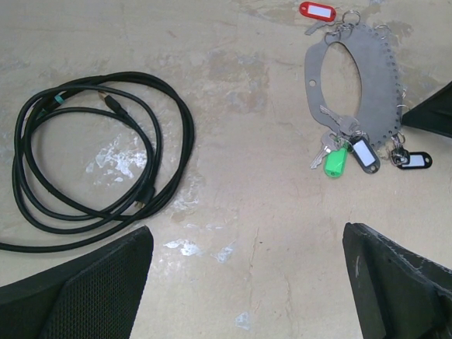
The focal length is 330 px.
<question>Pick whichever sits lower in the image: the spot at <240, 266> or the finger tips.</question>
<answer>The spot at <240, 266></answer>
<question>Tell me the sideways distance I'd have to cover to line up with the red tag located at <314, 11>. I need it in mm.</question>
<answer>Right 67 millimeters</answer>
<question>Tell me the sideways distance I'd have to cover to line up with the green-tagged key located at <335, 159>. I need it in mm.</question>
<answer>Right 83 millimeters</answer>
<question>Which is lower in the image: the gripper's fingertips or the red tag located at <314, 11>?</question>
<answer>The gripper's fingertips</answer>
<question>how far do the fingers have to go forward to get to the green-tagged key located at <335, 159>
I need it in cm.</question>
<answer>19.0 centimeters</answer>
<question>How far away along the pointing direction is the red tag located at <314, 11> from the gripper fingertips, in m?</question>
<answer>0.366 meters</answer>
